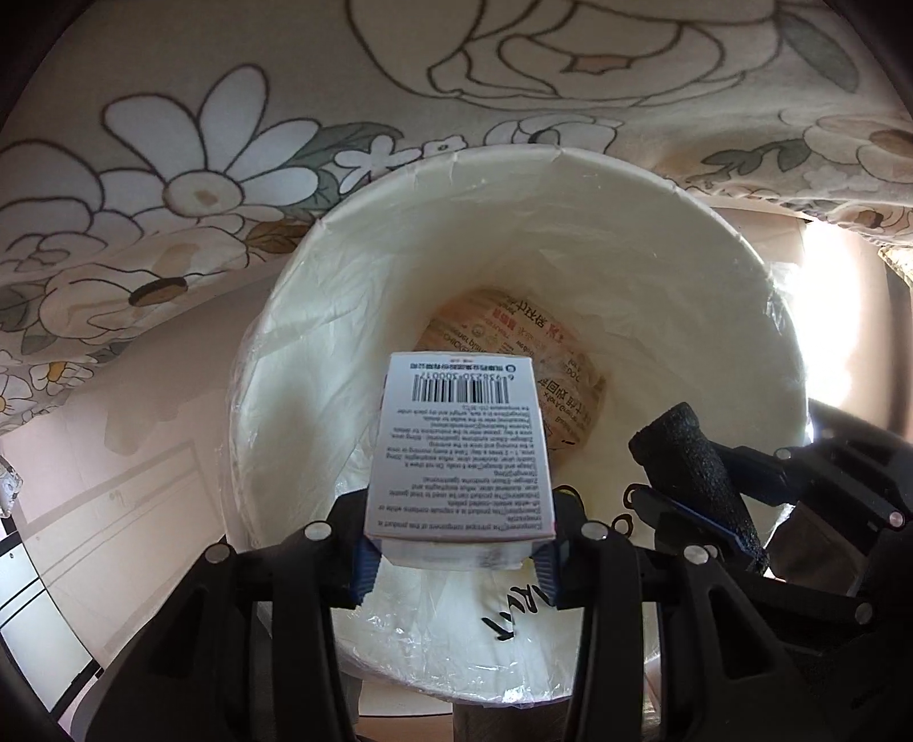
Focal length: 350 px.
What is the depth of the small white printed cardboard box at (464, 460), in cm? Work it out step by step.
True size ≈ 4.2 cm
Edges: (372, 459), (547, 462)
Size in pixels = √((547 − 372)² + (462 − 459)²) = 175 px
Depth = focal length × true size / size in pixels = 350 × 4.2 / 175 = 8.4 cm
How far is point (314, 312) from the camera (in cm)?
11.6
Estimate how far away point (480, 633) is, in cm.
16.4
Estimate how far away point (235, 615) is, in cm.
4.9
